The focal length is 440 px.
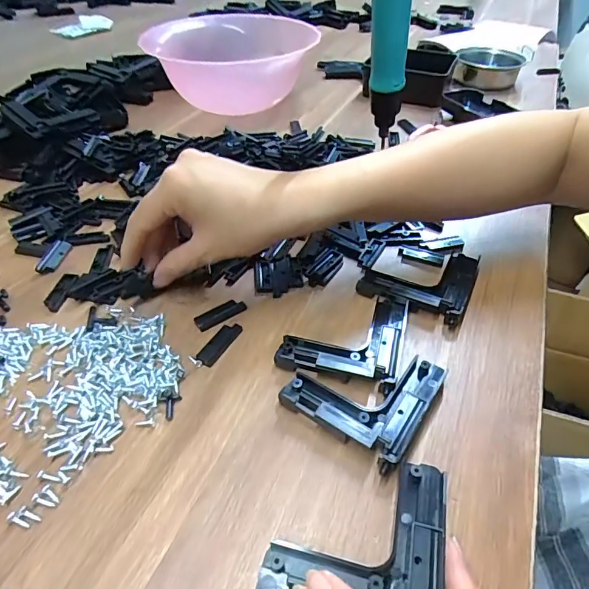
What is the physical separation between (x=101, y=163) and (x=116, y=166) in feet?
0.053

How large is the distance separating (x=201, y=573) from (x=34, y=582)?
2.81 inches

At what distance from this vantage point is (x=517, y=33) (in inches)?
33.38

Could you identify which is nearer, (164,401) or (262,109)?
(164,401)

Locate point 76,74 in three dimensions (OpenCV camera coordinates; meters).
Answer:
(-0.294, -0.297, 0.592)

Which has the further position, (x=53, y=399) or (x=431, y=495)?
(x=53, y=399)

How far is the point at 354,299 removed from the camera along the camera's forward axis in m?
0.319

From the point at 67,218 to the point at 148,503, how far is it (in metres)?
0.266

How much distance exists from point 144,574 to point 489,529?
15.9 cm

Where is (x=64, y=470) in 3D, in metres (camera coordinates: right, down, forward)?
(-0.118, 0.090, 0.225)

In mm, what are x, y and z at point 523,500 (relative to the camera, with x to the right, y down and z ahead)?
(113, 102, 216)

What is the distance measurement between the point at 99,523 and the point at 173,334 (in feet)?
0.381

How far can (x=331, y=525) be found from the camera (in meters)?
0.208

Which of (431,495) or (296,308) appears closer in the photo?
(431,495)

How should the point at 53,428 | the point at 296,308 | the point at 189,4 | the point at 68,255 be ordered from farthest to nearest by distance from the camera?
the point at 189,4 > the point at 68,255 > the point at 296,308 > the point at 53,428

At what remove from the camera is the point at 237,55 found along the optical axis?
0.610 metres

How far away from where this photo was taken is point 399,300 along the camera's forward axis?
30.5cm

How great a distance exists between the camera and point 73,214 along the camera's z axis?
38.6 centimetres

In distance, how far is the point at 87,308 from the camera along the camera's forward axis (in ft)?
1.005

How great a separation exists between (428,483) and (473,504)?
0.078ft

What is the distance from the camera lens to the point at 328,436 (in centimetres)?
24.0

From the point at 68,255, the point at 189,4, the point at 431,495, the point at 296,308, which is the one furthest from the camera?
the point at 189,4

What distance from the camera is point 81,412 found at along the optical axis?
248 mm
